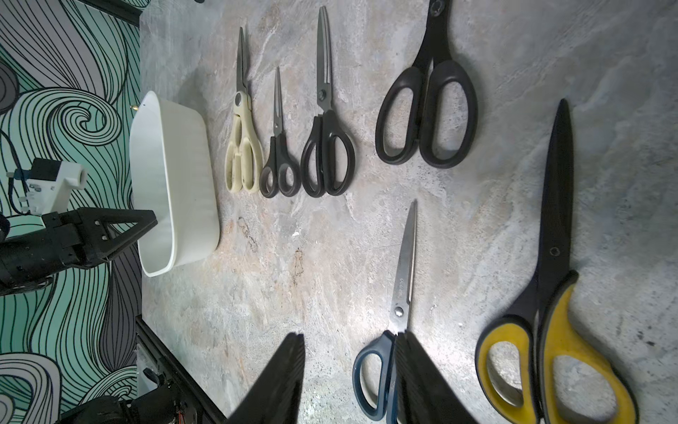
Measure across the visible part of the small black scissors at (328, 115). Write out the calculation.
Physical size ≈ 15.2 cm
Endpoints: (328, 19), (328, 193)
Size in the image = 193 - 19 = 174 px
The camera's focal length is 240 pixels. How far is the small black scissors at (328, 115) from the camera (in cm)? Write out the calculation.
Distance from the camera = focal length × physical size / size in the image = 240 × 15.2 / 174 = 21.0 cm
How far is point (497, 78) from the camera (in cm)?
14.6
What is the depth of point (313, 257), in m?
0.24
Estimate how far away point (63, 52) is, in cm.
52.6
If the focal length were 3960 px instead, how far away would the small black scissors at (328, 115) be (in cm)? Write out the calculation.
Distance from the camera = focal length × physical size / size in the image = 3960 × 15.2 / 174 = 345.9 cm
